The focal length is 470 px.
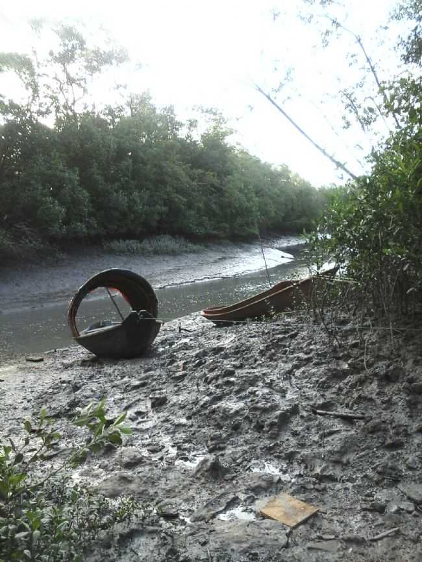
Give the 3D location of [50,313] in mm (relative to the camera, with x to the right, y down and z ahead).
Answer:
(-4673, 944, 13633)

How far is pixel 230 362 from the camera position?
5320 mm

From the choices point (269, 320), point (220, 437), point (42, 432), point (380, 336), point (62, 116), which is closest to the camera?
point (42, 432)

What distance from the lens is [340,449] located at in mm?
3414

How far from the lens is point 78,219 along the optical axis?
66.6ft

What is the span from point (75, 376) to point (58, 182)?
14.7 m

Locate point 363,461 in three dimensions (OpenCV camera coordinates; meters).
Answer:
(1.06, 1.26, 3.27)

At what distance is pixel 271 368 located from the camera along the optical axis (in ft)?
16.1

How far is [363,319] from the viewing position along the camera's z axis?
16.3 feet

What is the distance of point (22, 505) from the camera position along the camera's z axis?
2271 millimetres

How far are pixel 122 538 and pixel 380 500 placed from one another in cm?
155

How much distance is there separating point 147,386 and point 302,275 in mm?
12586

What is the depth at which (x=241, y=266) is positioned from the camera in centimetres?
2394

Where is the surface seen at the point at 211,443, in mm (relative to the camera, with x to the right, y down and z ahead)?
(3, 1332, 3832)

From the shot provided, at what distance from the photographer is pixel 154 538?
8.59 ft

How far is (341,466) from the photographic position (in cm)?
327

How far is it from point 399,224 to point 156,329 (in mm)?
4559

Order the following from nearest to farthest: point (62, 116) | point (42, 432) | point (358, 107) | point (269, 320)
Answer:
point (42, 432)
point (269, 320)
point (358, 107)
point (62, 116)

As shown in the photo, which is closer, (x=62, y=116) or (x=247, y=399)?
(x=247, y=399)

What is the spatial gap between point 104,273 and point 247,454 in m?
4.86

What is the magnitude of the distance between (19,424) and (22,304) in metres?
10.8

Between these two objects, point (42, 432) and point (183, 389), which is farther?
point (183, 389)

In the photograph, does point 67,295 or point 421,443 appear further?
point 67,295
